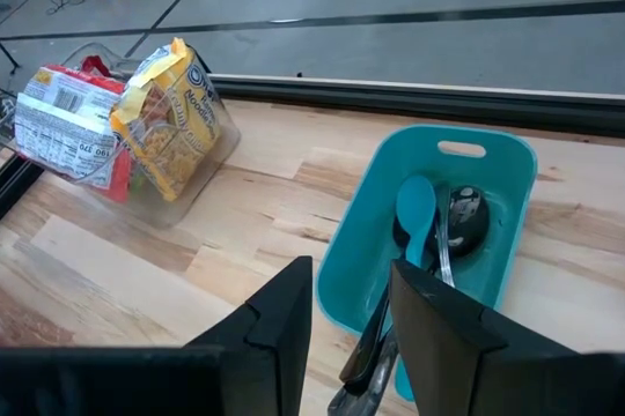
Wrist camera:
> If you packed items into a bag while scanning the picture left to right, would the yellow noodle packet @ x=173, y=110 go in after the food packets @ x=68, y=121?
yes
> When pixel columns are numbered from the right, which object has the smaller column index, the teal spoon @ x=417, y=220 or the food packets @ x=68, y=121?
the teal spoon
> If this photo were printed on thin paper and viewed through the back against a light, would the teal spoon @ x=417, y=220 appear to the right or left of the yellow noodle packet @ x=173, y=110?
left
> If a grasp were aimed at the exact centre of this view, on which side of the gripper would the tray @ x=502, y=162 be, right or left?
right
